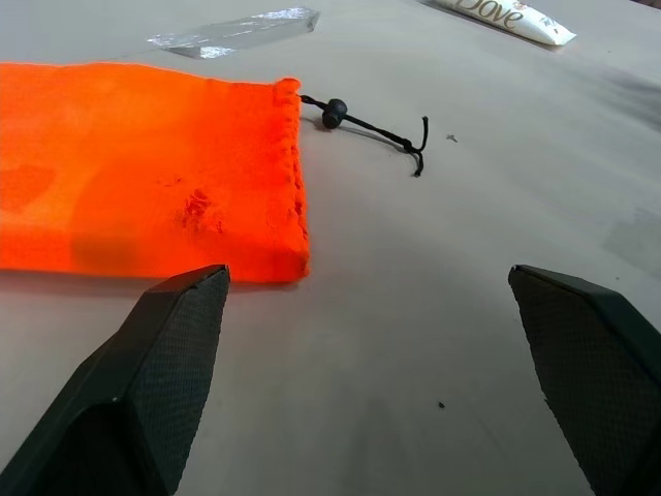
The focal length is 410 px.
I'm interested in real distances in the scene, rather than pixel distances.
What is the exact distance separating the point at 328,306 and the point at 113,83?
6.10 inches

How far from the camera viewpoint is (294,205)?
15.5cm

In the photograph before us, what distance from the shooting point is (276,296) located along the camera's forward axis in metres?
0.143

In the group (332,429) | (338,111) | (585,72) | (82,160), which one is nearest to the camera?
(332,429)

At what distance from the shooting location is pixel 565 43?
1.316ft

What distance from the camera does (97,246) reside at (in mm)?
130

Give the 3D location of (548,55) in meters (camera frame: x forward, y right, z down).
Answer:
(0.373, 0.199, -0.178)

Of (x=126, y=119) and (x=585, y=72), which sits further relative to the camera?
(x=585, y=72)

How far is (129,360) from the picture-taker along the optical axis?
2.38 inches

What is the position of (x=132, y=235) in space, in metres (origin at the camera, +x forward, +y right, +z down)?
(0.132, -0.065, -0.004)

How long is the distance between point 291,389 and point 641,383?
0.282ft

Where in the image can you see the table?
[464,238]

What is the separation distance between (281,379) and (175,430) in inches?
2.17

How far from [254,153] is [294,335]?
83mm

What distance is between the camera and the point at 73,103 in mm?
181

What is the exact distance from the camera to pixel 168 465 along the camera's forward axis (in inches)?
2.58

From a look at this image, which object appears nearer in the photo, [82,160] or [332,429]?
[332,429]

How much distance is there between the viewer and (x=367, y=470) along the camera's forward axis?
10.8 centimetres
